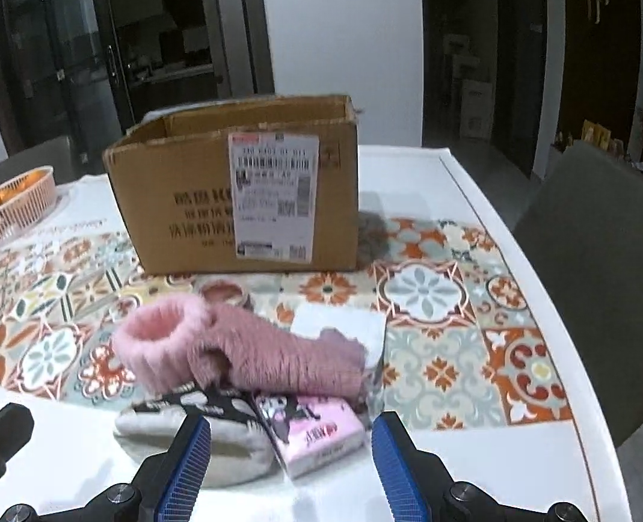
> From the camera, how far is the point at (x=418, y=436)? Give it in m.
Roughly 0.219 meters.
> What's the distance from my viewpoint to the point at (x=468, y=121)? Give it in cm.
Roughly 315.6 centimeters.
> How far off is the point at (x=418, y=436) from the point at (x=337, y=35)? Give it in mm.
Roughly 1413 millimeters.
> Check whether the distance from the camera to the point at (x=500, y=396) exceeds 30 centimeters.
No.
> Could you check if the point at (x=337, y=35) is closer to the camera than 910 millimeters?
No.
